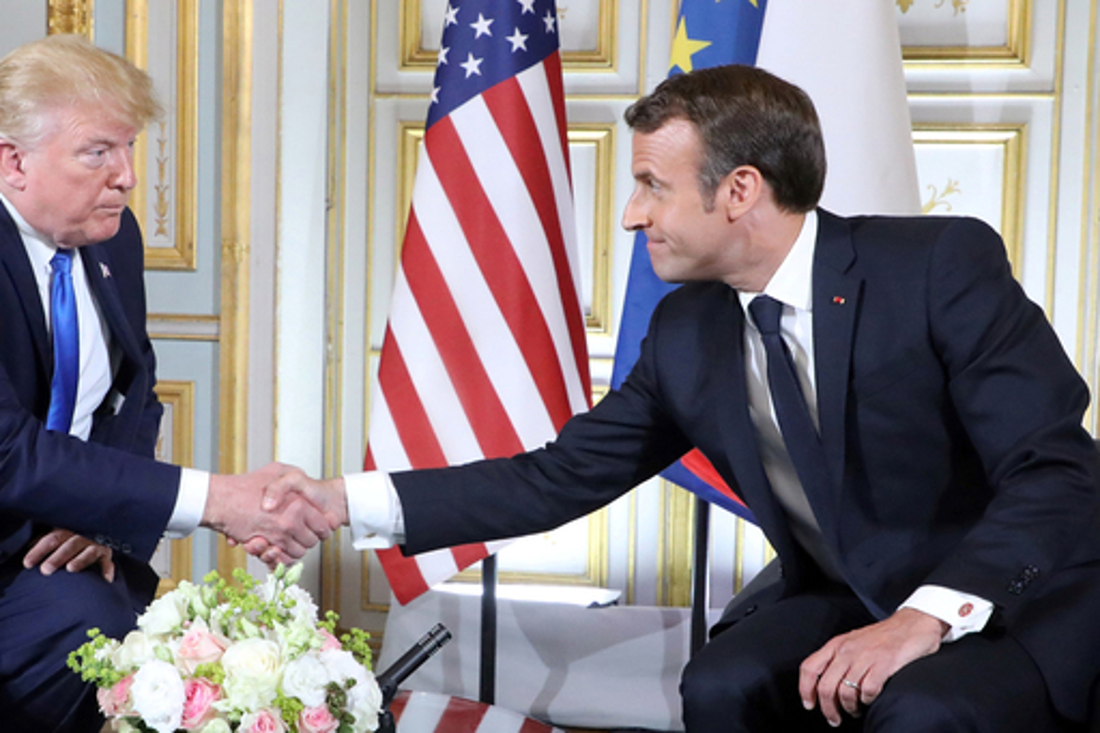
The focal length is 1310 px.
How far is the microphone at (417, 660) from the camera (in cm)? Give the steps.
Opposite edges: (449, 630), (381, 706)
Physical size across the view ≈ 12.1 cm
Size in the image = sqrt((449 - 381)^2 + (706 - 630)^2) = 102 px
Distance from the camera = focal length * physical size / size in the image = 1310 * 12.1 / 102 = 155.4 cm
